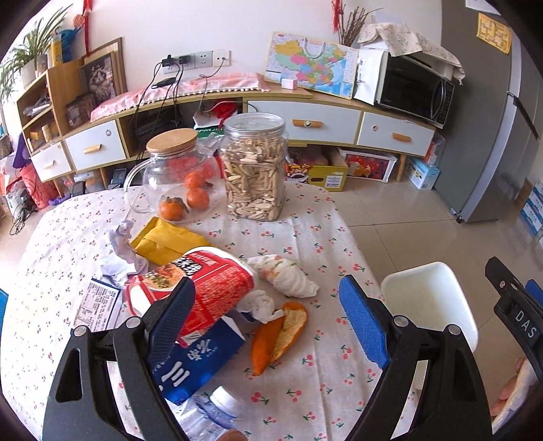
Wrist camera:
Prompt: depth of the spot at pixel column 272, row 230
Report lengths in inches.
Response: 12.7 in

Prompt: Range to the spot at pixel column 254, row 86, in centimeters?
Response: 66.7 cm

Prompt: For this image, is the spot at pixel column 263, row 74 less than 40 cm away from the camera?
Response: no

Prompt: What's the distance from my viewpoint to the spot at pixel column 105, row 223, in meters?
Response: 0.313 m

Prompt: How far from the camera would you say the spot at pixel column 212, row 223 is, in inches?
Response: 12.9 in

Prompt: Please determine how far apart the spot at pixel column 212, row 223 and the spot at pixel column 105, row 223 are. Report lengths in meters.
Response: 0.222 m

